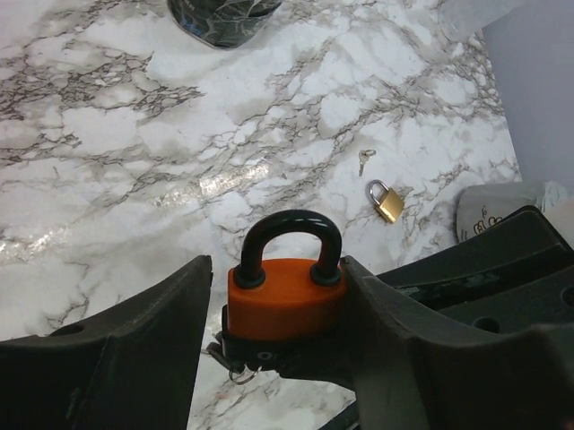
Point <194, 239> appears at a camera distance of 0.333 meters.
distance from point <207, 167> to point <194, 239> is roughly 0.072 meters
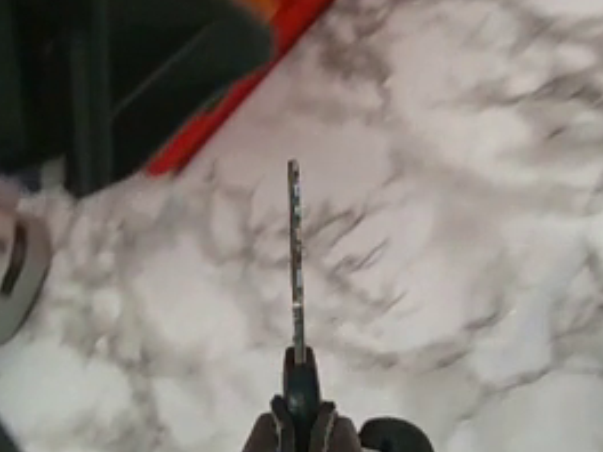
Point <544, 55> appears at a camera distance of 0.391 meters.
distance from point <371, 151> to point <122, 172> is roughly 0.228 meters
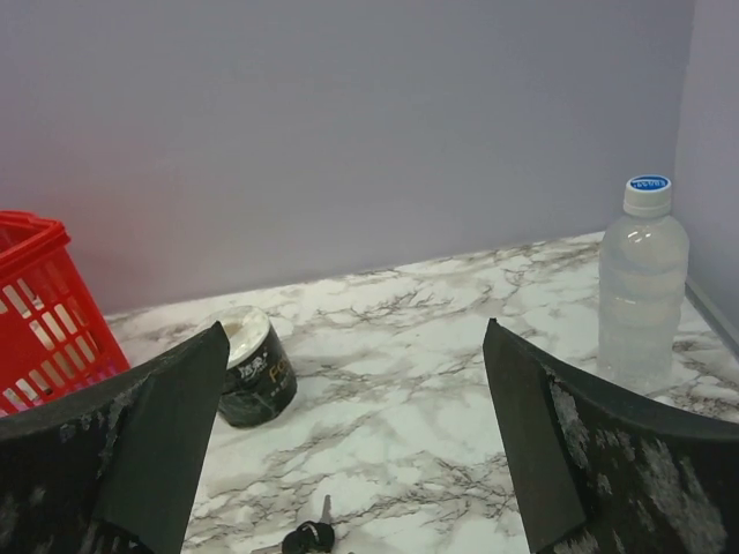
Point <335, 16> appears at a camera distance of 0.526 meters.
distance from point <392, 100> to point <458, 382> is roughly 0.358 meters
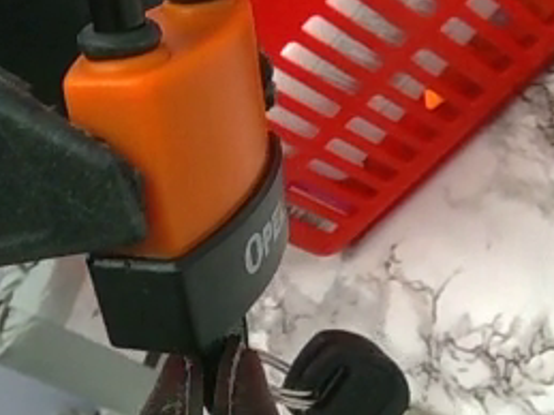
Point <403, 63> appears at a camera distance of 0.378 meters.
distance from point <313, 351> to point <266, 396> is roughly 0.051 meters
